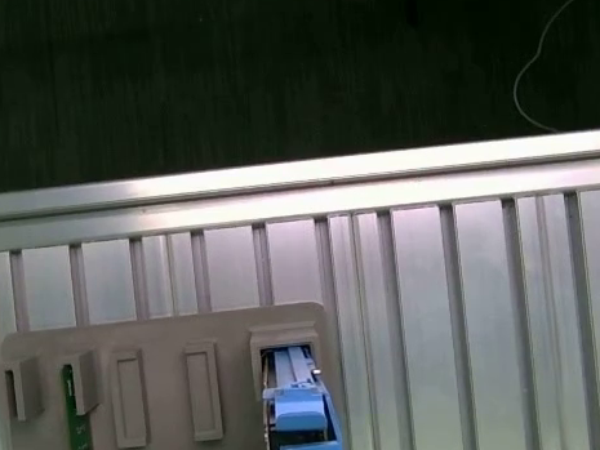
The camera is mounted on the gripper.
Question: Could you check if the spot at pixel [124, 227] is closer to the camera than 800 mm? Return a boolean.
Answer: True

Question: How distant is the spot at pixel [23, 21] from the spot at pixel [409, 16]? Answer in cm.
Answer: 85.4 cm

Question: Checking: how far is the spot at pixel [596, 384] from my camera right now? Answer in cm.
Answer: 32.9 cm

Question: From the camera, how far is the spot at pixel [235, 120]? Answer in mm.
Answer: 1122 mm

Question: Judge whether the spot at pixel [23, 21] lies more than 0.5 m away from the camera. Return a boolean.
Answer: True

